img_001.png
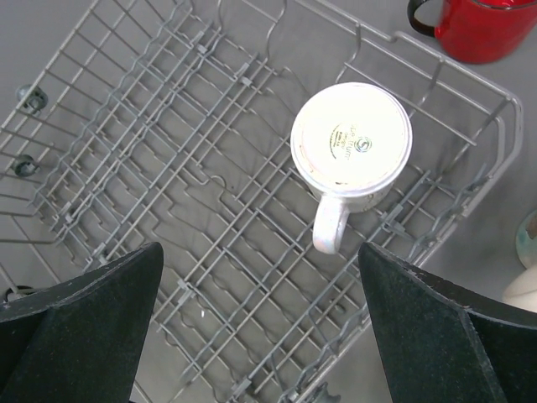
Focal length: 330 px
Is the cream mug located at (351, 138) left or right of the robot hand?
right
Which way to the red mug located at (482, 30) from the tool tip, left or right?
right
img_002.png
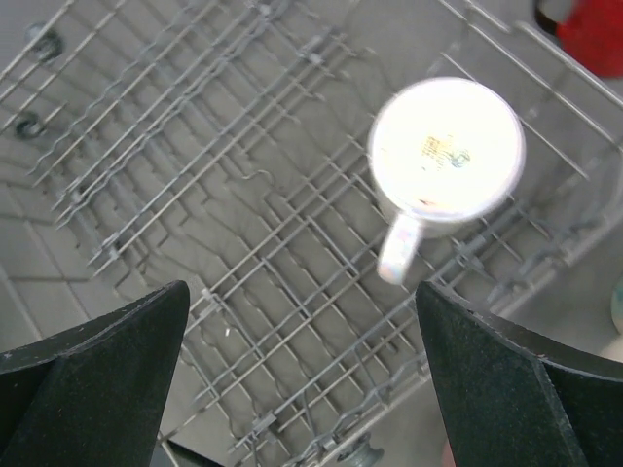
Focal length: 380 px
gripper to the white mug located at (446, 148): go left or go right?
right
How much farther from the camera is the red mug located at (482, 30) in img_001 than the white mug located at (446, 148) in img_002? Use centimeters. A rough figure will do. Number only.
7
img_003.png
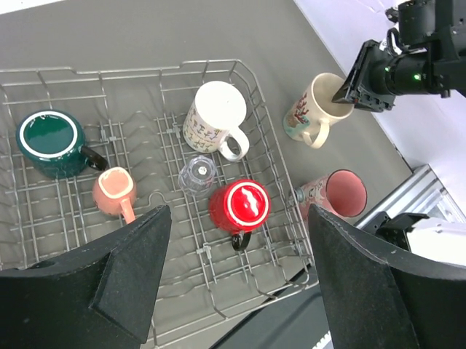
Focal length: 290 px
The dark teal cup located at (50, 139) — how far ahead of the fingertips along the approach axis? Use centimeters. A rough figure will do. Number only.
21
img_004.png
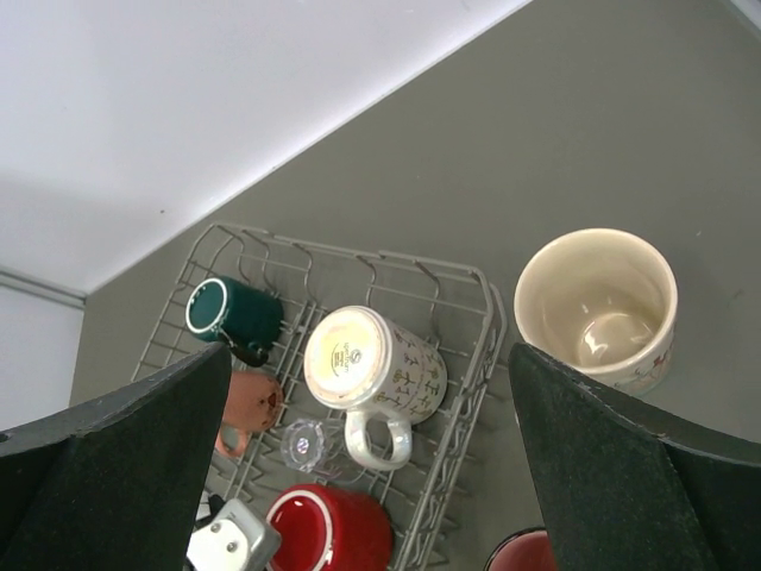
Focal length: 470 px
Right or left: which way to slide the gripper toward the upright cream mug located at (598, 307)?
right
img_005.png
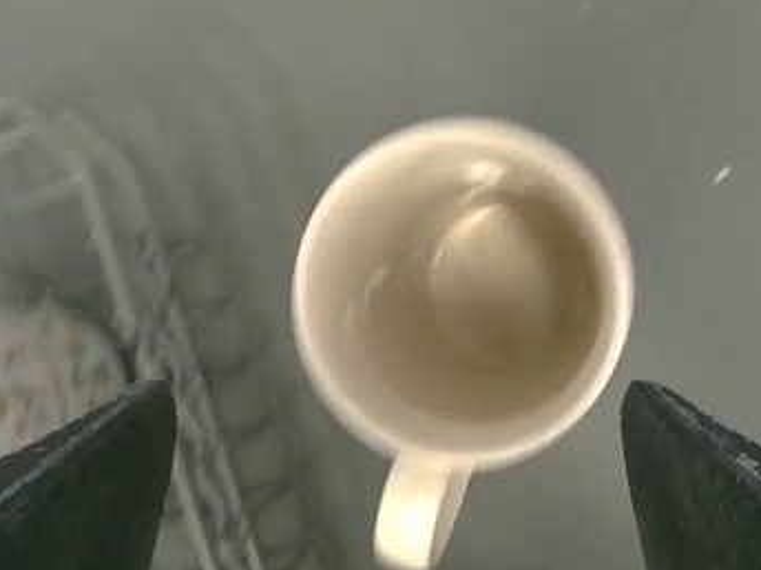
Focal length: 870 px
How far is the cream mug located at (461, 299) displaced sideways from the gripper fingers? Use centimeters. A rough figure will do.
right: 2
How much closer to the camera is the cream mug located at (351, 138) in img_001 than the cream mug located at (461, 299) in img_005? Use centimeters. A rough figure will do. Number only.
13
